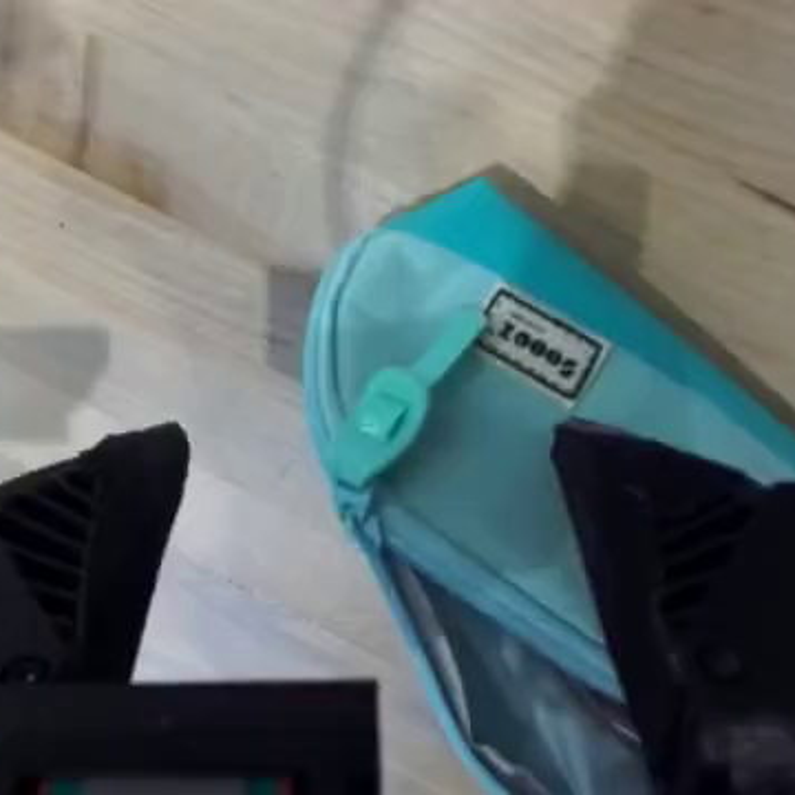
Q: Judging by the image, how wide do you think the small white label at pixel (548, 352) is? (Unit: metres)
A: 0.018
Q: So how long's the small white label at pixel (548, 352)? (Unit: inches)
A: 1.2
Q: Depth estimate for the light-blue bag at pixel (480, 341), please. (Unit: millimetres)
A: 207
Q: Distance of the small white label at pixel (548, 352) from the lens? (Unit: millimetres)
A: 207
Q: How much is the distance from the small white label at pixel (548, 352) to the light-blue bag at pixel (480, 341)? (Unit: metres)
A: 0.018
